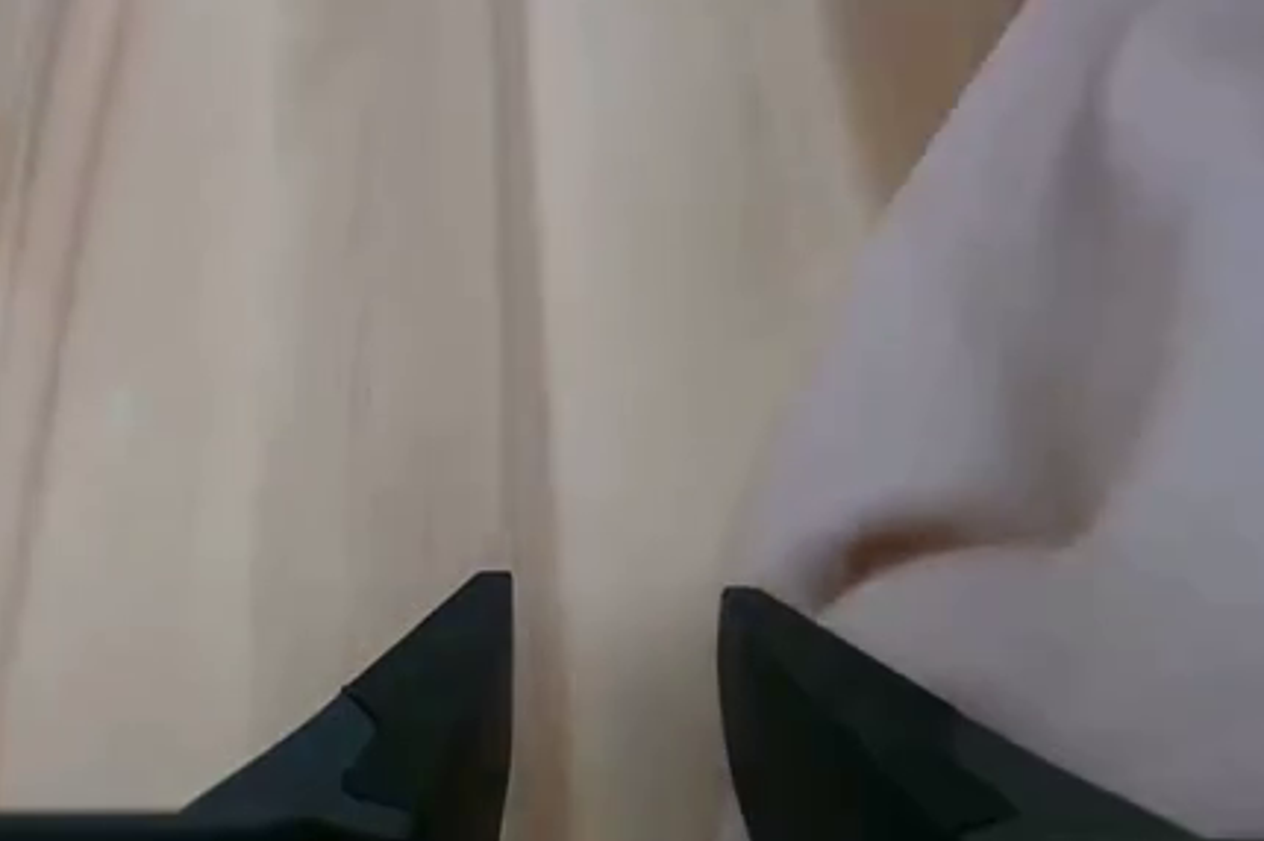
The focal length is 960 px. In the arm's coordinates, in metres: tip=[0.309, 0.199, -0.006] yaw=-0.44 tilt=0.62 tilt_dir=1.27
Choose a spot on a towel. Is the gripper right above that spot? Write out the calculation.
Towel: at (1150, 363)
Spot straight below the gripper: (626, 622)
Gap right in the picture ≈ 0.065 m
Gap up in the picture ≈ 0.031 m
Picture right, in the arm's axes = (cos(yaw), sin(yaw)) = (cos(-0.44), sin(-0.44)) = (0.905, -0.426)
Picture up, in the arm's axes = (-sin(yaw), cos(yaw)) = (0.426, 0.905)
Move = gap right × picture right + gap up × picture up = 0.065 × (0.905, -0.426) + 0.031 × (0.426, 0.905) = (0.072, 0.000) m
New position = tip + move = (0.309, 0.199) + (0.072, 0.000) = (0.381, 0.199) m
Distance to move = √(0.072² + 0.000²) = 0.072 m
Lined up (within 0.02 m)? 0.072 ≥ 0.02, so no
